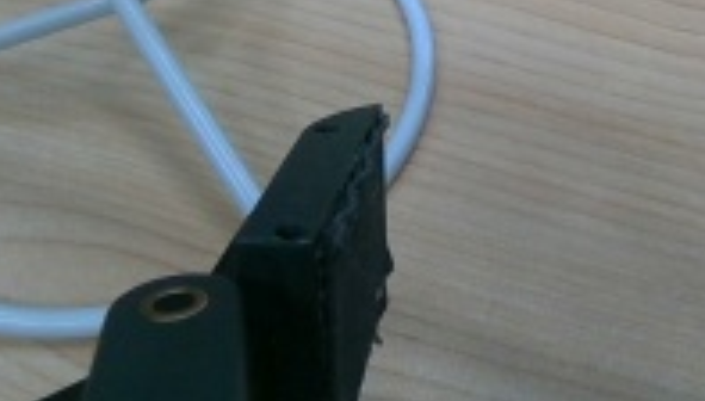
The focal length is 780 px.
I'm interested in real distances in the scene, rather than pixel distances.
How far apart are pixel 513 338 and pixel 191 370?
94mm

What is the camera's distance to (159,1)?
0.210 meters

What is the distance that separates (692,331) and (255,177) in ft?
0.312

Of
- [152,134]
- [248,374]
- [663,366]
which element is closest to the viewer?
[248,374]

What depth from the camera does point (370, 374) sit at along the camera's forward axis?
147 millimetres

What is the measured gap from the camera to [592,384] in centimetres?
13.9

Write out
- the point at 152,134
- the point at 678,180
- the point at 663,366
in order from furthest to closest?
the point at 152,134 > the point at 678,180 > the point at 663,366

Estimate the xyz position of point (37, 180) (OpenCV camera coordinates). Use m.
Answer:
(-0.066, -0.005, 0.181)

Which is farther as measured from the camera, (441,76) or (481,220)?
(441,76)

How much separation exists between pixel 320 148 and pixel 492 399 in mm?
69

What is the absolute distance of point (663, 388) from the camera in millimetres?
137

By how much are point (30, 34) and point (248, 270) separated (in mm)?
129

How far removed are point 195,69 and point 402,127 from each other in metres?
0.056

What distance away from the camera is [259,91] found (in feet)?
0.619

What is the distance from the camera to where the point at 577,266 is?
15.2 centimetres

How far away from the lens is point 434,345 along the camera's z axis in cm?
14.8

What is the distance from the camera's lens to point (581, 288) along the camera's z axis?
150 mm

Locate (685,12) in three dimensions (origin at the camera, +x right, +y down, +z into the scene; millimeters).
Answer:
(86, -49, 188)

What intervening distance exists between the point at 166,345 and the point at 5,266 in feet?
0.379

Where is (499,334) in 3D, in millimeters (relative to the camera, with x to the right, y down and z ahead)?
(28, 25, 147)

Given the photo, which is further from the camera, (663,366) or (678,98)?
(678,98)

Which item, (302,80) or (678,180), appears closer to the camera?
(678,180)

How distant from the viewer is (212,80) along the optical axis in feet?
0.630
